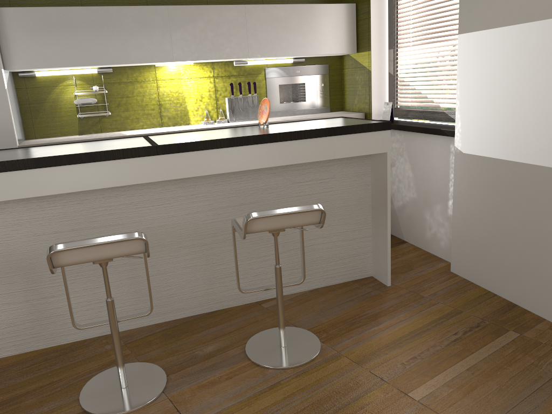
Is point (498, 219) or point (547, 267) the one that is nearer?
point (547, 267)

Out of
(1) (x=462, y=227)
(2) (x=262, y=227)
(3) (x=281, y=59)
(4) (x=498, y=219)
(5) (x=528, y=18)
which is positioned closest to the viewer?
(2) (x=262, y=227)

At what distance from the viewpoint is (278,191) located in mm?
3103

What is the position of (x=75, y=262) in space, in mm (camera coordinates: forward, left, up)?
(2003, 839, -234)

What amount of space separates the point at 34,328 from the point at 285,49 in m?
2.95

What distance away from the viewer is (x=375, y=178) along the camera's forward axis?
3262 millimetres

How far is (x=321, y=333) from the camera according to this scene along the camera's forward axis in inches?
109

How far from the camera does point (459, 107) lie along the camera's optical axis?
10.4 feet

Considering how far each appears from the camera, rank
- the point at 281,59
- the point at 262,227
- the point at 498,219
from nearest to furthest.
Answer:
the point at 262,227
the point at 498,219
the point at 281,59

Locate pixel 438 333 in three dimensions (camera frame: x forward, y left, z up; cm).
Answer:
(269, -91, -71)

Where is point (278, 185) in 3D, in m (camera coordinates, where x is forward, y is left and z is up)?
(3.09, -0.02, 0.14)

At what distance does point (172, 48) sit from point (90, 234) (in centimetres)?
186

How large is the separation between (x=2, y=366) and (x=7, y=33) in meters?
2.35

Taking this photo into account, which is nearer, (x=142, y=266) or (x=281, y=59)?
(x=142, y=266)

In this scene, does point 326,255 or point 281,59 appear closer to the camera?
point 326,255

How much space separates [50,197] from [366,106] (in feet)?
9.57

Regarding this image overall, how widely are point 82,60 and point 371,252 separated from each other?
8.65 ft

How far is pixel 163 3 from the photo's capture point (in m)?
4.10

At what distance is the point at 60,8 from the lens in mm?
3562

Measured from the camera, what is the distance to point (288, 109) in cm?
469

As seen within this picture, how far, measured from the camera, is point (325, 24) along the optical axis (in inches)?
169

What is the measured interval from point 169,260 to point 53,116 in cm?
193

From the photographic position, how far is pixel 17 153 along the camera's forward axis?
2.64m
